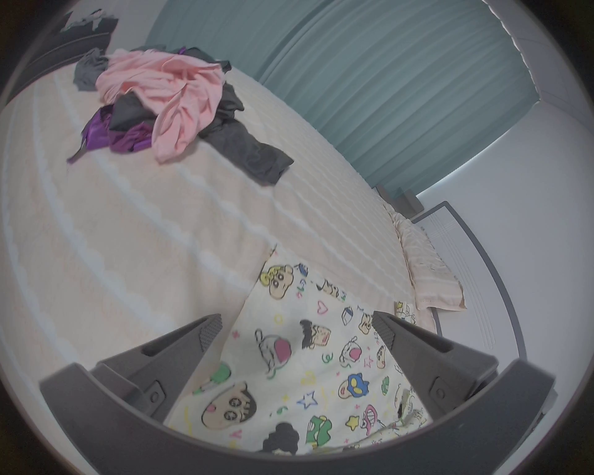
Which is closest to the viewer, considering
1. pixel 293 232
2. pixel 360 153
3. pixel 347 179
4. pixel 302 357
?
pixel 302 357

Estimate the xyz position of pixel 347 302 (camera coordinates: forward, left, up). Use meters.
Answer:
(0.253, -0.087, -0.110)

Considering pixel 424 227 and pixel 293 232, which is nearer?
pixel 293 232

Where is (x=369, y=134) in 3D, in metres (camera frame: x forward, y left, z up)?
(1.106, -0.603, 0.843)

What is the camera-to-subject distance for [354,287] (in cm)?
30.5

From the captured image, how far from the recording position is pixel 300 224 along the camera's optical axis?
0.941 ft

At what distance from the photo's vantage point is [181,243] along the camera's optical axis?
0.467 ft

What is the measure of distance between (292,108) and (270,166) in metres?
1.20

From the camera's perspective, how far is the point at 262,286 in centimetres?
17.4

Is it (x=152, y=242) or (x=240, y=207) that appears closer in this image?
(x=152, y=242)

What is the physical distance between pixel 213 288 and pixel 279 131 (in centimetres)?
53.0

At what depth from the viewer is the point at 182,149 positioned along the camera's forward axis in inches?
6.84

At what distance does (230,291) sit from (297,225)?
0.535ft

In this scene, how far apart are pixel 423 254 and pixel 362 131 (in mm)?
1036

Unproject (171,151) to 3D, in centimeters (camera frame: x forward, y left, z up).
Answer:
(15.9, 16.0, 11.1)

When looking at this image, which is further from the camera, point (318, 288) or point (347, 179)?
point (347, 179)

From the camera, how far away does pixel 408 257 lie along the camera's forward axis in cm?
70.8

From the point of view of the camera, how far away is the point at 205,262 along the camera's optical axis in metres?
0.15

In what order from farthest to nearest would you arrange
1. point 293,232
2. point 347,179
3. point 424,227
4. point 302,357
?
1. point 424,227
2. point 347,179
3. point 293,232
4. point 302,357

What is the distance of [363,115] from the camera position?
100.9cm

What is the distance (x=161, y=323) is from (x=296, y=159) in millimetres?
462

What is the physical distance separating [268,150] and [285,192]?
0.10m

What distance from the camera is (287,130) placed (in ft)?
1.77
